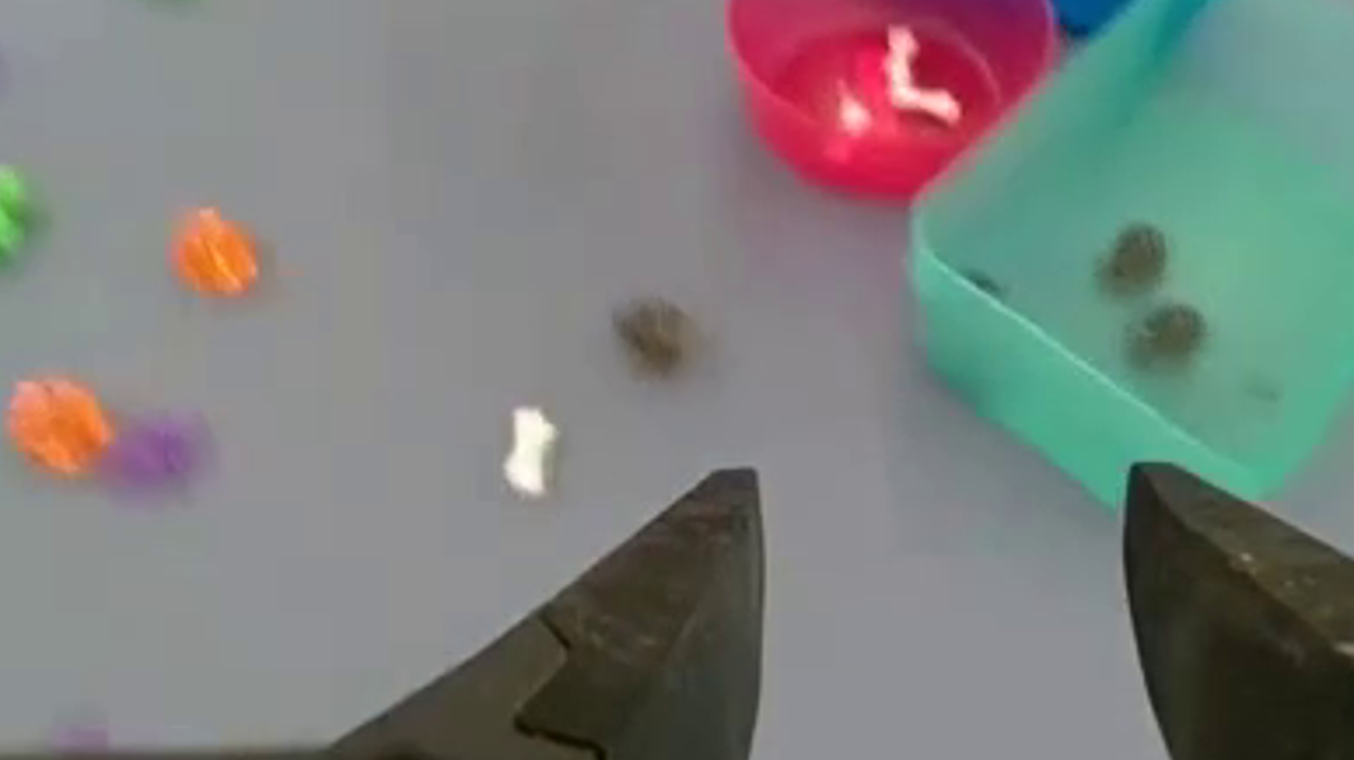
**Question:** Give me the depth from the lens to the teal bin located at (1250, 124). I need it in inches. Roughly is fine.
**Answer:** Roughly 17 in from the viewpoint.

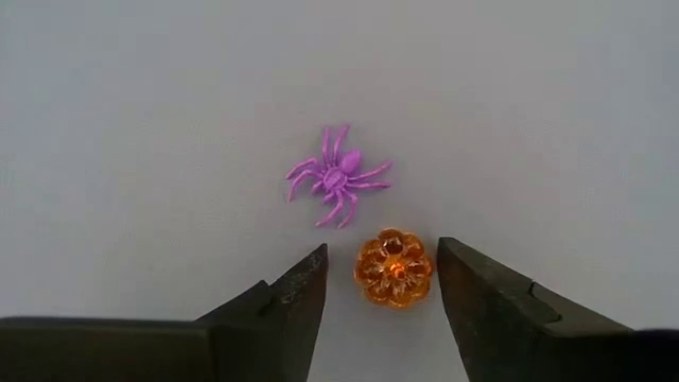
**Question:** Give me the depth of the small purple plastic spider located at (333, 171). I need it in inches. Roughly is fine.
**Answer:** Roughly 4 in from the viewpoint.

